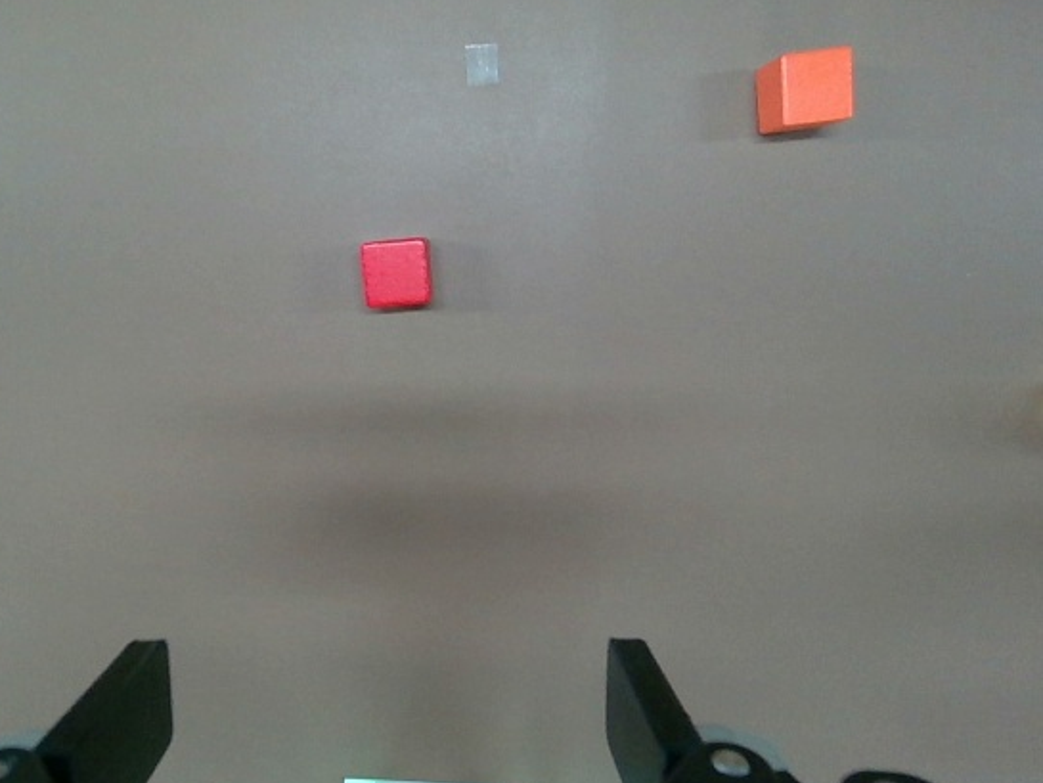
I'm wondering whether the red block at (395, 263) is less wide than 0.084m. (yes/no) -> Yes
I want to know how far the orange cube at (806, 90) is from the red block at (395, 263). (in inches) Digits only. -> 12.8
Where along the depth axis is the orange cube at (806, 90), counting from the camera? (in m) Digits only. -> 0.536
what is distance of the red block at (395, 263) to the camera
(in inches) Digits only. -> 22.1
